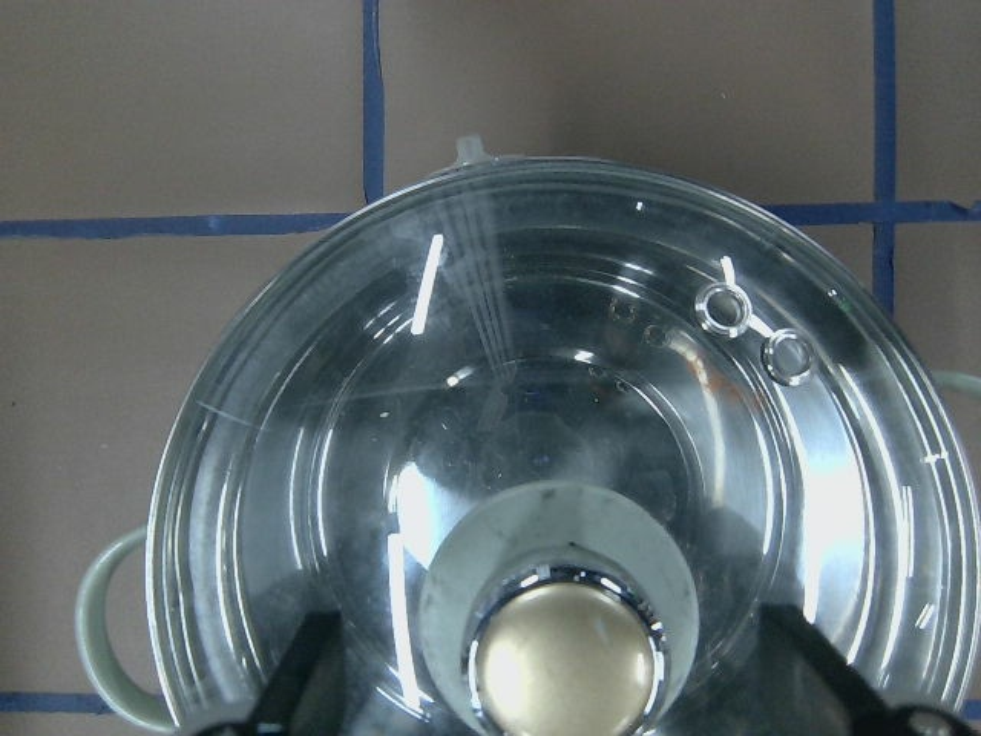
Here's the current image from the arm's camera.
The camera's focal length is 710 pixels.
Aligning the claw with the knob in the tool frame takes 0.3 cm right and 0.0 cm down.
